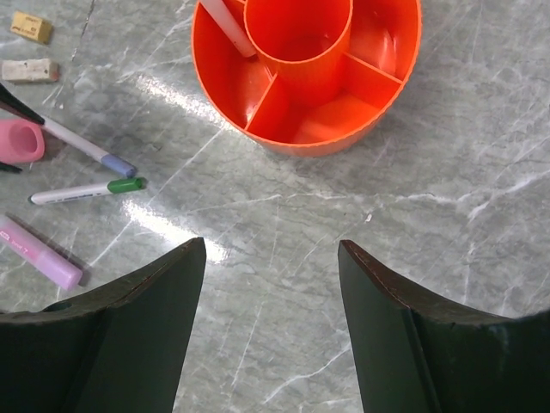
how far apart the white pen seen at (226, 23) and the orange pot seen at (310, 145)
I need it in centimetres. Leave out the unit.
10.9
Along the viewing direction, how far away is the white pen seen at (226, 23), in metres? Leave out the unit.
0.236
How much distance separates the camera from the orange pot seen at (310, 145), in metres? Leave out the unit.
0.215
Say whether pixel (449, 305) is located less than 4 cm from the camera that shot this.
no
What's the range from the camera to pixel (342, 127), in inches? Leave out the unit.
11.1
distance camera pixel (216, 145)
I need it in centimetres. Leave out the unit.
32.3
